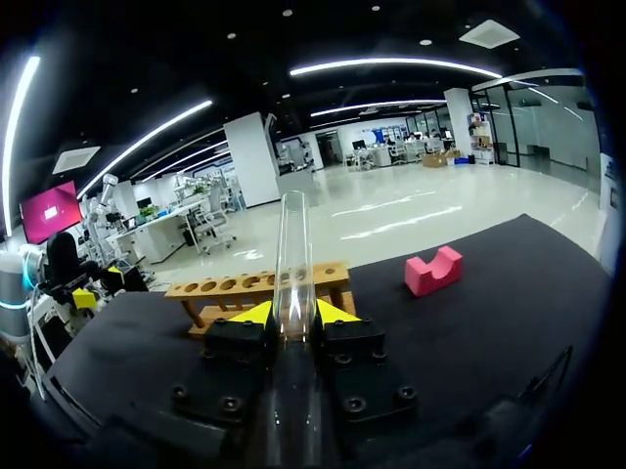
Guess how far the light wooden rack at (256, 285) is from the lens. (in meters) About 0.210 m
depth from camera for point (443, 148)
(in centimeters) About 498.9 cm
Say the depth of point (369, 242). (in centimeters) About 207.4 cm
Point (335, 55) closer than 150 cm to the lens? No
